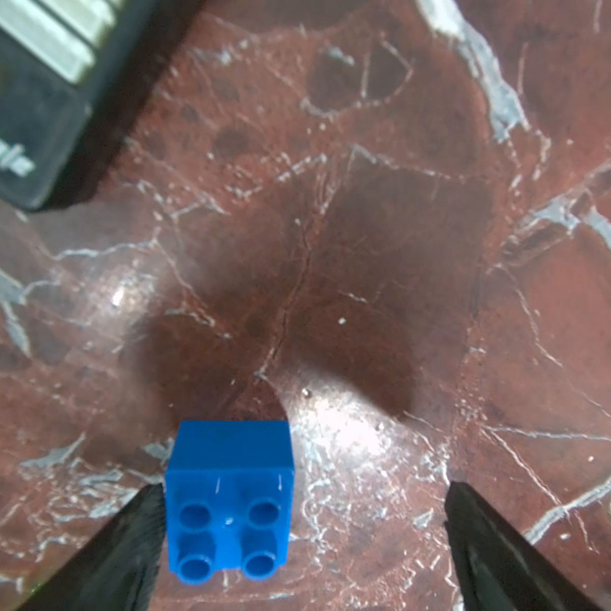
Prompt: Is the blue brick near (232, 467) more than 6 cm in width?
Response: Nope.

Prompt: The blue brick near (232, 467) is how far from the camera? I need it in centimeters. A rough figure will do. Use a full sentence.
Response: The blue brick near (232, 467) sits 8 cm from the camera.

